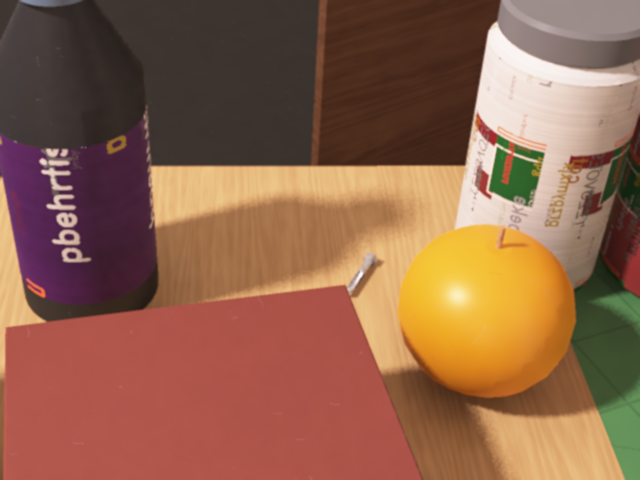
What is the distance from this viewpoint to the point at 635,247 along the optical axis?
444mm

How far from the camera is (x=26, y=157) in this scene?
37.2 cm

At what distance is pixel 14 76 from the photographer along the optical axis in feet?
1.174

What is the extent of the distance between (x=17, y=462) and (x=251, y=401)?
7.6 centimetres

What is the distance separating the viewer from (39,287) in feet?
1.365

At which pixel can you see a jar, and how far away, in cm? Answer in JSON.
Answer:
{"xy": [554, 124], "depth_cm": 38.9}

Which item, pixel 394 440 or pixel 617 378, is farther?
pixel 617 378

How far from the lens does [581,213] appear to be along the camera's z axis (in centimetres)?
41.8

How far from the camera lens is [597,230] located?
0.433 m

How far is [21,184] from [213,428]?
139 mm

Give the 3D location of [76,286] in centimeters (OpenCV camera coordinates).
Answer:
(-10.4, 2.0, 41.0)

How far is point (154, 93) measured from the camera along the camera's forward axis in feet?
7.025

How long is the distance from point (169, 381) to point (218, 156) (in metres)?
1.652

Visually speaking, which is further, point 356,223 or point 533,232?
point 356,223

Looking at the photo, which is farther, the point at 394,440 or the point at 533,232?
the point at 533,232

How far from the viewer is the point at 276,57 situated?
2.302 meters

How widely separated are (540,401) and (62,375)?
0.198 metres

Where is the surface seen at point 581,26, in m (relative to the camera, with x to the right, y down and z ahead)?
(0.101, -0.083, 0.372)
